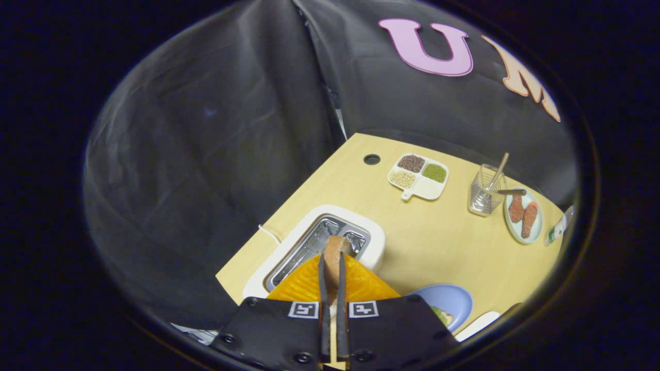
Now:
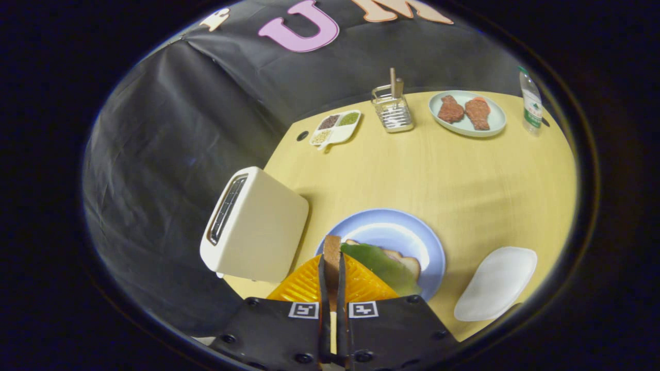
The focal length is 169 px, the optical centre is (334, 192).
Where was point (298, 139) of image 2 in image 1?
[365, 160]
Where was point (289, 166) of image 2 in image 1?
[353, 194]
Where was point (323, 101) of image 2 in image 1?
[400, 126]
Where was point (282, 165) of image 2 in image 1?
[342, 187]
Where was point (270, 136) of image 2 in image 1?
[324, 136]
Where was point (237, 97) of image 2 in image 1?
[314, 76]
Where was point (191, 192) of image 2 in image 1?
[207, 170]
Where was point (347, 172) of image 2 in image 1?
[425, 238]
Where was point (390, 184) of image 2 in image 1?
[457, 265]
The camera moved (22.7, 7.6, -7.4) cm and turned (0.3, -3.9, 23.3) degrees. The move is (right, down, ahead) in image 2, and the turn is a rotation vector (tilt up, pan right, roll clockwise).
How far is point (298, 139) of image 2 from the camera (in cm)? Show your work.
Same point in image 1: (365, 160)
Lens distortion: too large to triangulate
Depth by eye ≈ 63.0 cm
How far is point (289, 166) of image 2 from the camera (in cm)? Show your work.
Same point in image 1: (353, 194)
Lens distortion: small
Without the rotation = (353, 194) rotated by (-0.3, 3.9, -23.3) degrees = (364, 185)
Parallax in x = 364 - 289 = 75 px
Pixels from centre = 364 - 334 = 30 px
Depth = (focal length · move right - pixels from centre · move ahead) / parallax = (169 · 22.7 - 30 · (-7.4)) / 75 = (3836.3 - (-222)) / 75 = 4058.3 / 75 = 54.1 cm
